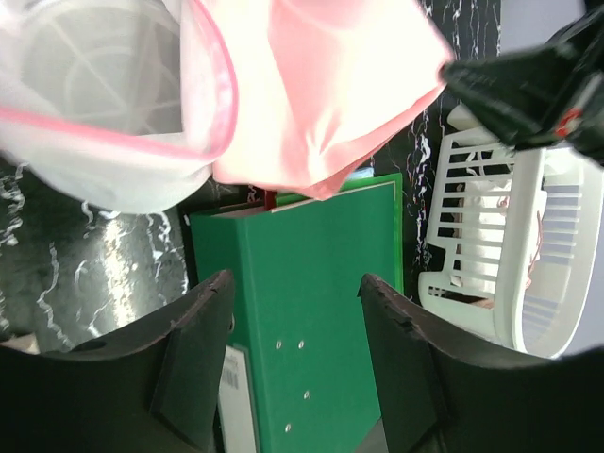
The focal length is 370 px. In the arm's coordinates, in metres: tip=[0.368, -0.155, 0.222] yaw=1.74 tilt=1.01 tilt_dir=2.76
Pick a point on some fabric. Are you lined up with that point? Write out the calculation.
Fabric: at (336, 75)
Spot straight below the gripper: (142, 239)
Offset right in the picture: about 0.098 m
Offset up in the picture: about 0.125 m
Picture right, in the arm's axes = (cos(yaw), sin(yaw)) = (cos(1.74), sin(1.74)) = (-0.168, 0.986)
Picture up, in the arm's axes = (-sin(yaw), cos(yaw)) = (-0.986, -0.168)
Move = offset right * picture right + offset up * picture up = 0.098 * (-0.168, 0.986) + 0.125 * (-0.986, -0.168) = (-0.140, 0.076) m
Target = tip + move = (0.368, -0.155) + (-0.140, 0.076) = (0.228, -0.079) m
Distance to move = sqrt((-0.140)^2 + 0.076^2) = 0.159 m
Lined up (within 0.02 m)? 0.159 >= 0.02, so no
